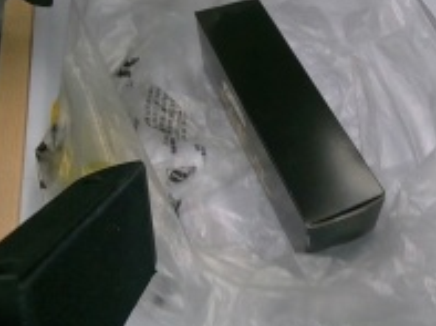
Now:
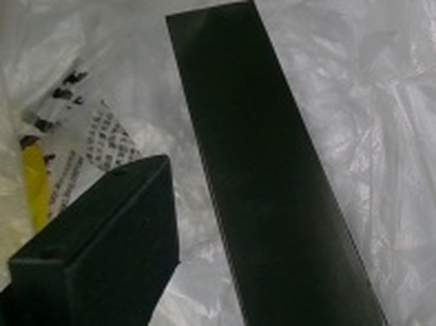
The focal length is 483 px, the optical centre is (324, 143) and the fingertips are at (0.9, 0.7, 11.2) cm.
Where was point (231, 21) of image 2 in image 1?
[243, 13]
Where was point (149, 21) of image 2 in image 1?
[179, 18]
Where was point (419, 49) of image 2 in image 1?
[385, 18]
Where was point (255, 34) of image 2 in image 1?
[263, 20]
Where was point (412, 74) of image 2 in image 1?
[383, 35]
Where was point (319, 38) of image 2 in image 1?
[305, 27]
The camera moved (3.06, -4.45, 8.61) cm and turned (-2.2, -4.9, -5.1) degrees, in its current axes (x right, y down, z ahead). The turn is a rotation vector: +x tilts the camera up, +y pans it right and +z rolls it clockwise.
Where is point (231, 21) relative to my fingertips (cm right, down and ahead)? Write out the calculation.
Match in image 1: (243, 13)
Lens distortion: small
Without the rotation = (243, 13) rotated by (2.2, 4.9, 5.1) degrees = (297, -11)
Parallax in x = 297 - 231 = 66 px
Pixels from centre = 297 - 324 = -27 px
Depth = (focal length * move right - pixels from centre * move ahead) / parallax = (483 * 3.06 - (-27) * 8.61) / 66 = (1477.98 - (-232.47)) / 66 = 1710.45 / 66 = 25.9 cm
Right of the camera = (x - centre x) * depth / focal length = (231 - 324) * 25.9 / 483 = -5.0 cm
Down from the camera = (y - centre y) * depth / focal length = (21 - 143) * 25.9 / 483 = -6.5 cm
Offset = (right, down, depth) - fingertips = (-5.0, -6.5, 25.9) - (0.9, 0.7, 11.2) = (-5.9, -7.2, 14.7) cm
Would the fingertips close on that exact spot? no
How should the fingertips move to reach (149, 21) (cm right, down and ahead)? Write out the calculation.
Match in image 1: (179, 18)
Lens distortion: small
Without the rotation = (179, 18) rotated by (2.2, 4.9, 5.1) degrees = (234, -10)
Parallax in x = 234 - 149 = 85 px
Pixels from centre = 234 - 324 = -90 px
Depth = (focal length * move right - pixels from centre * move ahead) / parallax = (483 * 3.06 - (-90) * 8.61) / 85 = (1477.98 - (-774.9)) / 85 = 2252.88 / 85 = 26.5 cm
Right of the camera = (x - centre x) * depth / focal length = (149 - 324) * 26.5 / 483 = -9.6 cm
Down from the camera = (y - centre y) * depth / focal length = (21 - 143) * 26.5 / 483 = -6.7 cm
Offset = (right, down, depth) - fingertips = (-9.6, -6.7, 26.5) - (0.9, 0.7, 11.2) = (-10.5, -7.4, 15.3) cm
Would the fingertips close on that exact spot? no
